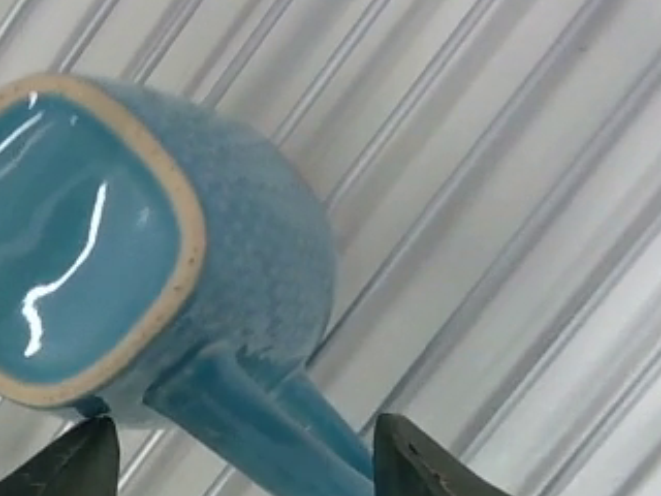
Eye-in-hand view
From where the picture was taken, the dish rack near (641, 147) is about 26.3 cm away.
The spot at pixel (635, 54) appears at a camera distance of 26.6 cm.
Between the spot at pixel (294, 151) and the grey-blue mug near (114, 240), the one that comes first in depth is the grey-blue mug near (114, 240).
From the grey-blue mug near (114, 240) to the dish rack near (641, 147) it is 18.9 cm.
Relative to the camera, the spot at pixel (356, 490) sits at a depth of 17.7 cm.
